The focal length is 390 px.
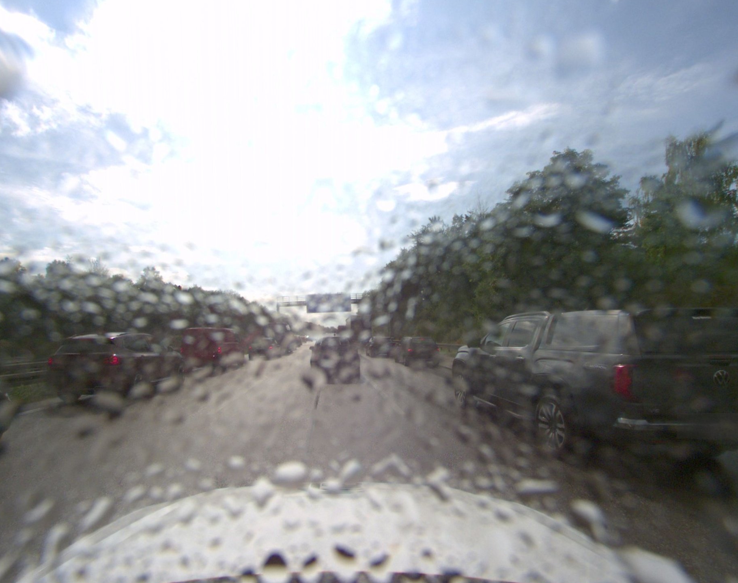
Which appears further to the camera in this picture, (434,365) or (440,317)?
(440,317)

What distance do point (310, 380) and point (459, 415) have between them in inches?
262

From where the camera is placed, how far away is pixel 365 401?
8869 millimetres

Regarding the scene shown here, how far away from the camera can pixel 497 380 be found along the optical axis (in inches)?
258

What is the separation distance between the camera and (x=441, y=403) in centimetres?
854

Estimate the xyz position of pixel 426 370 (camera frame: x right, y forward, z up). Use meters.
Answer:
(2.35, 16.69, -3.30)

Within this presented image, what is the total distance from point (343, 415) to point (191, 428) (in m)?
2.74

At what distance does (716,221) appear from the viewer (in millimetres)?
42926

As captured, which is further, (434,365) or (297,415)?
(434,365)

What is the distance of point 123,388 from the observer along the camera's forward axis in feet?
27.1

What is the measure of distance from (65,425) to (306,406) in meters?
4.41

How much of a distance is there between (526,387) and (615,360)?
1.53m

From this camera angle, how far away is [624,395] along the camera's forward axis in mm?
3921

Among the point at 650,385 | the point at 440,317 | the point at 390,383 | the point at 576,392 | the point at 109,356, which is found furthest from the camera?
the point at 440,317

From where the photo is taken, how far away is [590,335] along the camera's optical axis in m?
4.75

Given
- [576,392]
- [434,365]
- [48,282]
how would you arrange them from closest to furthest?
[576,392] → [434,365] → [48,282]

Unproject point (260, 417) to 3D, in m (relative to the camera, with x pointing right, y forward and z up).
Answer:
(-2.02, 6.91, -2.29)

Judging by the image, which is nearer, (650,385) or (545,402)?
(650,385)

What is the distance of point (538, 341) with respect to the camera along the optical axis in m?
5.58

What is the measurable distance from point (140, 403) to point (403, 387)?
6.85 metres

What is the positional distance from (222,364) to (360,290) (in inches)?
2179

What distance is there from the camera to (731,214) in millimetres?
40103

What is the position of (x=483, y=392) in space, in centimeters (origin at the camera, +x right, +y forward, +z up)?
(203, 723, -181)
